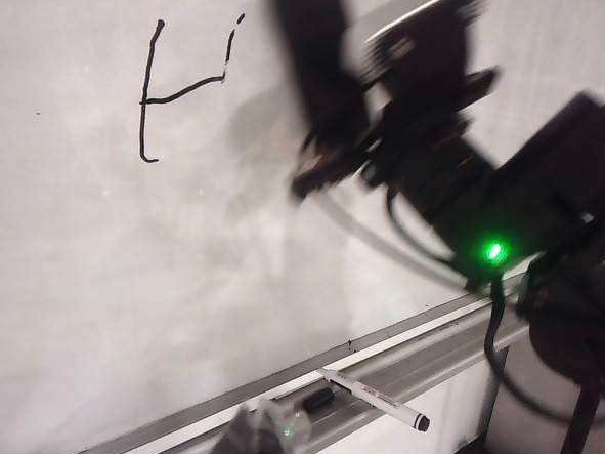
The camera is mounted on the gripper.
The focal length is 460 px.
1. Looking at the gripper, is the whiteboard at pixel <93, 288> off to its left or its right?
Going by the photo, left.
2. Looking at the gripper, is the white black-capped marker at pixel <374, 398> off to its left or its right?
Going by the photo, right.
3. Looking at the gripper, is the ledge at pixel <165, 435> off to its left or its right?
Going by the photo, left.
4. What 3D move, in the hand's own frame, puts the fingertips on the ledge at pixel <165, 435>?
The fingertips will meet the ledge at pixel <165, 435> after a gripper-frame move of 4.2 inches to the left, 10.5 inches down and 8.1 inches forward.
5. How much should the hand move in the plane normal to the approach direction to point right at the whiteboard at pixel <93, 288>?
The alignment correction needed for the whiteboard at pixel <93, 288> in the end effector's frame is 5.4 inches to the left and 4.5 inches down.
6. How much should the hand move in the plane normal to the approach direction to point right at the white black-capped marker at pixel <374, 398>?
It's 3.4 inches to the right and 11.4 inches down in the gripper's frame.
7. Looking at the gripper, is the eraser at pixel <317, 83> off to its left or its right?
Going by the photo, right.
